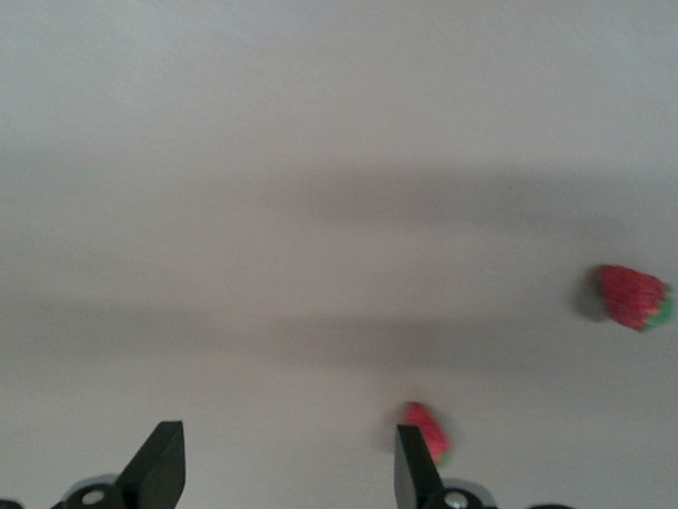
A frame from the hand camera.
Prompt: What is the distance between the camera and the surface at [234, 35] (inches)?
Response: It's 9.9 in away.

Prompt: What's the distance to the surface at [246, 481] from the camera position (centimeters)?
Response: 32.8 cm.

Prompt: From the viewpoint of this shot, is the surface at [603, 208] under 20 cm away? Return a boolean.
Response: false

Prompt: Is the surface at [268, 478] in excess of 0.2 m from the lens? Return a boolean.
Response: true

